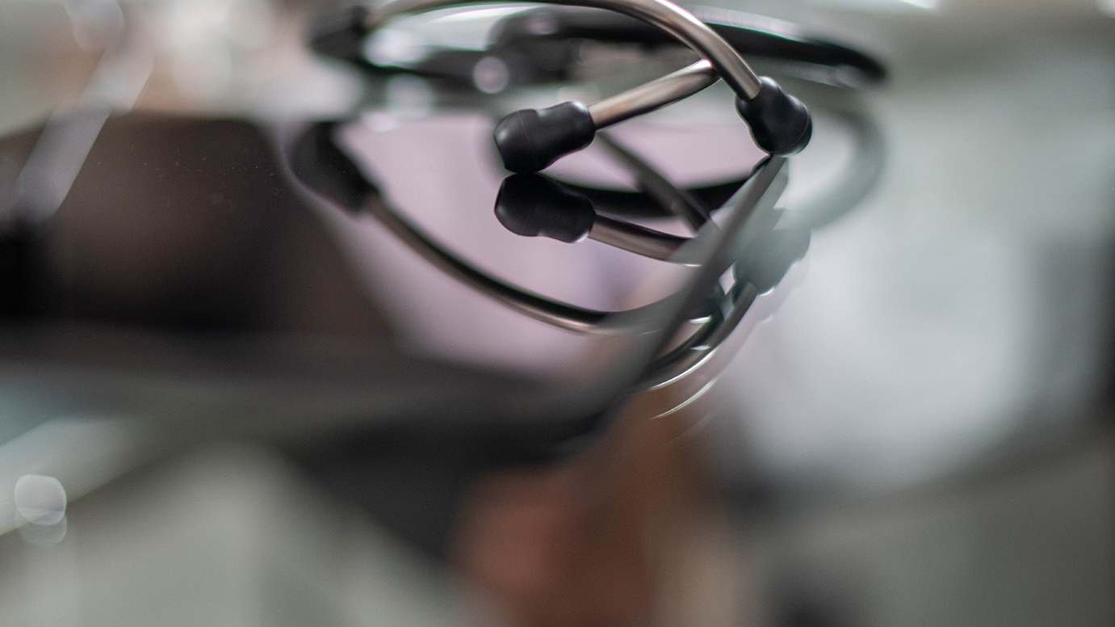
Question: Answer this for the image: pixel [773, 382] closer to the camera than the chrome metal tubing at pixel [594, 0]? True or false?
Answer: true

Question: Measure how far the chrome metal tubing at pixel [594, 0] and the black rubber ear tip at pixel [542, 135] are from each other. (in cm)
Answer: 3.2cm

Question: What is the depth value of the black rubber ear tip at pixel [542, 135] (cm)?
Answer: 27.8cm

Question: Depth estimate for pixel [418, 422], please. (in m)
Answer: 0.208m

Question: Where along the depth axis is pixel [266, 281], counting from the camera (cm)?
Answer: 25.1cm

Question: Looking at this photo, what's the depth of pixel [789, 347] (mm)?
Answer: 222mm

